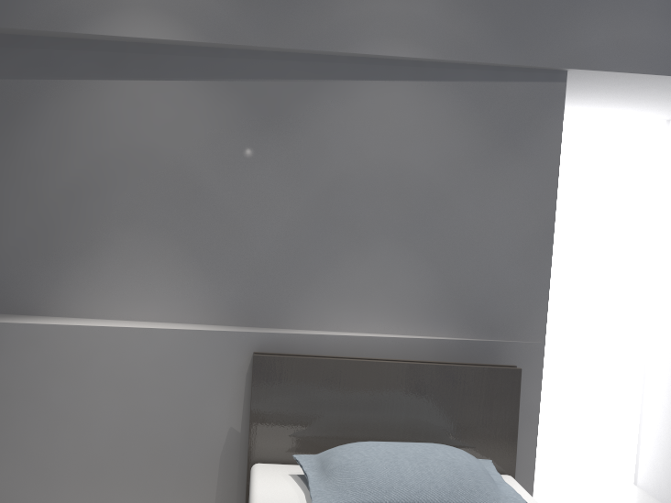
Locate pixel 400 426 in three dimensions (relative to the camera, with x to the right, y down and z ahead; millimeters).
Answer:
(246, 668, 3095)

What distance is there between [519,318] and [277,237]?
1.04 meters

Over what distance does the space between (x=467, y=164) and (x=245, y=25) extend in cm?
104

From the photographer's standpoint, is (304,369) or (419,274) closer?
(304,369)

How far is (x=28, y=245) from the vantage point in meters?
3.17

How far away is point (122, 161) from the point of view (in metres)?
3.19

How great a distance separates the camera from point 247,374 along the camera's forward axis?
10.3ft

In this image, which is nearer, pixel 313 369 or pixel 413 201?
pixel 313 369

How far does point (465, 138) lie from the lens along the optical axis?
3319 millimetres

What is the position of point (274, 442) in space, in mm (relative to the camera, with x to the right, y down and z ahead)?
(-231, 723, 3048)

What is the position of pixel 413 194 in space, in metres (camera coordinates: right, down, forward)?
(0.31, -0.23, 3.31)

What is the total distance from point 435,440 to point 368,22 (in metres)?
1.63

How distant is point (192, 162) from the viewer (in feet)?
10.6

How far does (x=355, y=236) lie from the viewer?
329 centimetres

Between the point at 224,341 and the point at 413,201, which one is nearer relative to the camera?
the point at 224,341

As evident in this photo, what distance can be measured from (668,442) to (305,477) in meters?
2.29

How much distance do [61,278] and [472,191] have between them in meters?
1.68

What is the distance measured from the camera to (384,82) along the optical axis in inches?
129

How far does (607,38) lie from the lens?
131 inches

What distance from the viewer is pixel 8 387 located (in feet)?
9.65

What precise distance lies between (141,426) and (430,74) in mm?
1786
